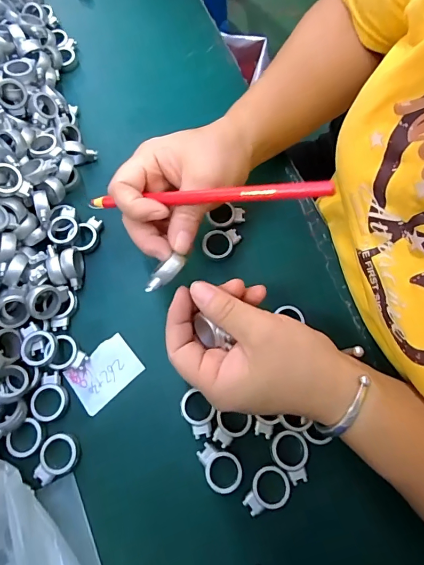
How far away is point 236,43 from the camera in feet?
1.76

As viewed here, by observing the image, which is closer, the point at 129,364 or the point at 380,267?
the point at 380,267

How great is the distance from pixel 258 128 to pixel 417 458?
232 mm

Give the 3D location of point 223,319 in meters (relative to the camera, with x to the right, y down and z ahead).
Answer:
(0.007, 0.020, 0.239)

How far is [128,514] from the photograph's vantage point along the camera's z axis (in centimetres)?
29.0

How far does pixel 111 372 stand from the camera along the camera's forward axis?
31.4 cm

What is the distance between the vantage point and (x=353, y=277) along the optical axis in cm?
32.1

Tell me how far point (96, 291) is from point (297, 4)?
1.52 meters

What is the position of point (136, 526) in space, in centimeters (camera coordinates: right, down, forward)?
(-5.2, 16.4, 28.8)

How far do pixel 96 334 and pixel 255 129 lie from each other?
204mm

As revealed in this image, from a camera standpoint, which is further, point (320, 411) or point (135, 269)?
point (135, 269)

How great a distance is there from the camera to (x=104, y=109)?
1.243 ft

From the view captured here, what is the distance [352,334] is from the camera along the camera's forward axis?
32.5 cm

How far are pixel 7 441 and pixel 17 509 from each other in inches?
2.33

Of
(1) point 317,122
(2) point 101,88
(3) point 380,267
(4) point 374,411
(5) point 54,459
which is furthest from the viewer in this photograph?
(2) point 101,88

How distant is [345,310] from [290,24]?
1.39 metres

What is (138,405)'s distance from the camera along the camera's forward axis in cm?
30.8

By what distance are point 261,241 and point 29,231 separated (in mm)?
197

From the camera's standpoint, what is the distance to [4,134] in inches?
12.12

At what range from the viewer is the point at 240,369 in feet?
0.76

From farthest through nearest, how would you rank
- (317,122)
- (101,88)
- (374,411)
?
(101,88), (317,122), (374,411)

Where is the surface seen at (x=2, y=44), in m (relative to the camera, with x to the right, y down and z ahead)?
(-0.200, -0.228, 0.336)

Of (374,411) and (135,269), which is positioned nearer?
(374,411)
